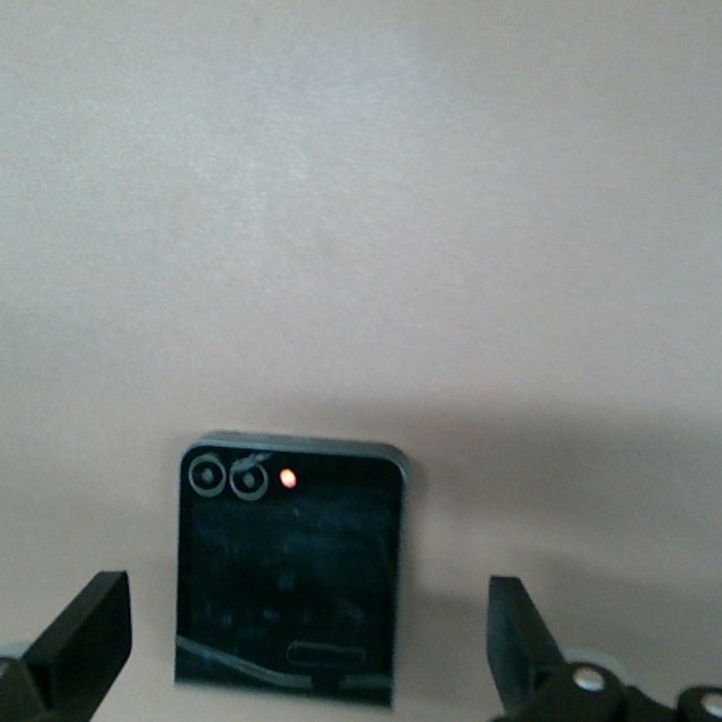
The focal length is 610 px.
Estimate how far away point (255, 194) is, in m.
0.19
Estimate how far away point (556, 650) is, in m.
0.12
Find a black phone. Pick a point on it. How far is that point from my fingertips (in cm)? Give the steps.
Where the fingertips would meet: at (314, 590), depth ≈ 16.4 cm
Black phone: at (290, 519), depth ≈ 18.2 cm
Forward = object depth − fingertip depth = 18.2 − 16.4 = 1.8 cm
Right of the fingertips ≈ -0.9 cm
Down from the fingertips ≈ -1.5 cm
Total distance = √(forward² + right² + down²) = √(1.8² + (-0.9)² + (-1.5)²) = 2.5 cm
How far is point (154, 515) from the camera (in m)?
0.21
